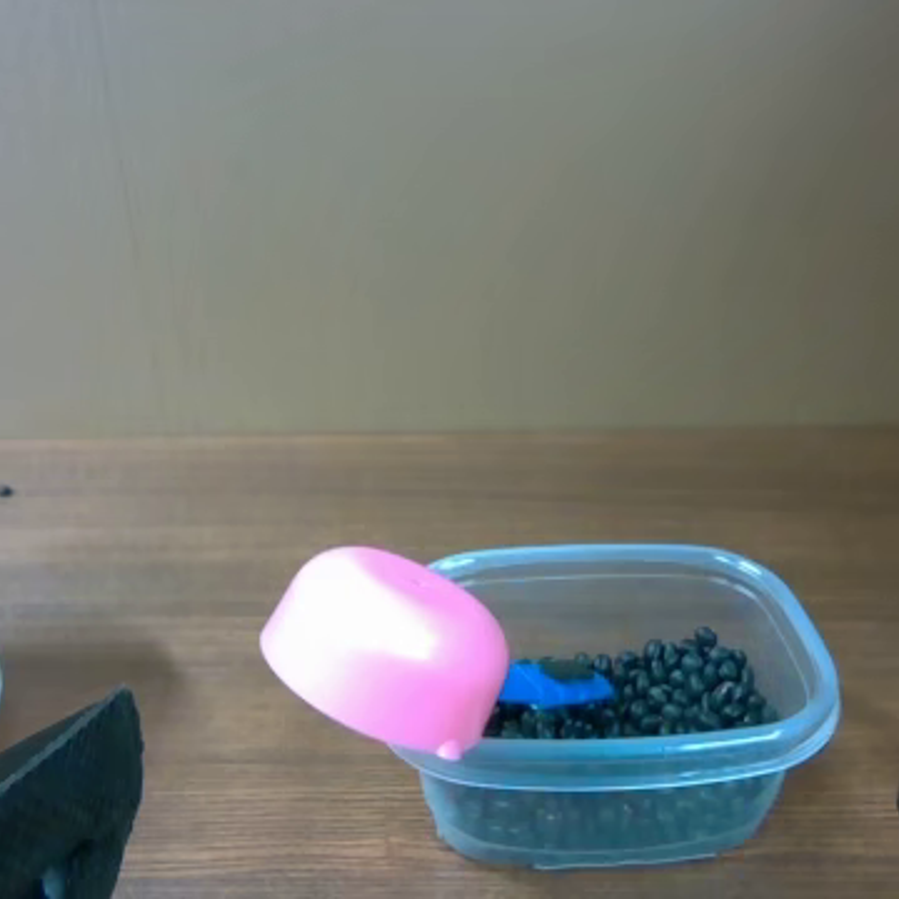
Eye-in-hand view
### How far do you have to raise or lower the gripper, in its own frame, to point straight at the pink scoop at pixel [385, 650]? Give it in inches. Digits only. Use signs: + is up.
-2.7

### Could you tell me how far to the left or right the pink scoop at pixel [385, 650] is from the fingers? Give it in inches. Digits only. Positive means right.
-1.6

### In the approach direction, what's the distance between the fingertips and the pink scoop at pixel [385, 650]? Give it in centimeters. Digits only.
10.3

